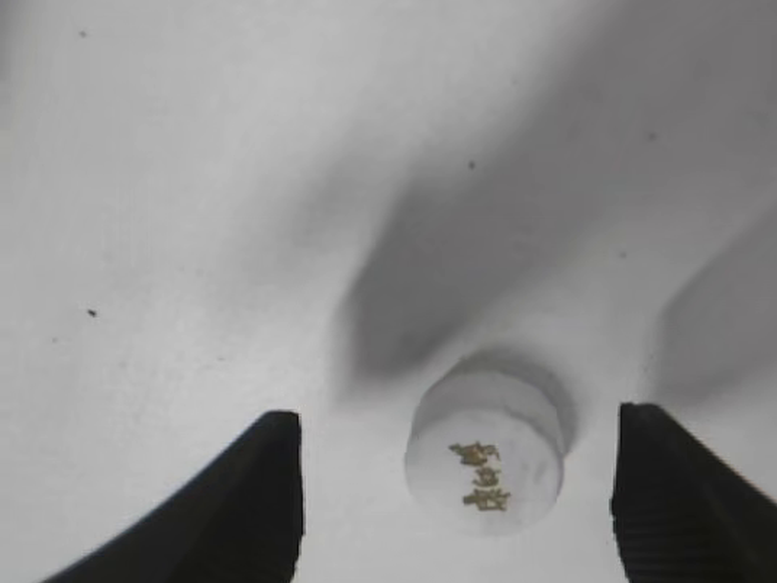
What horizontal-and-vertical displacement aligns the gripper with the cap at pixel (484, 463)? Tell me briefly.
Shift it 0.4 cm right and 0.1 cm down.
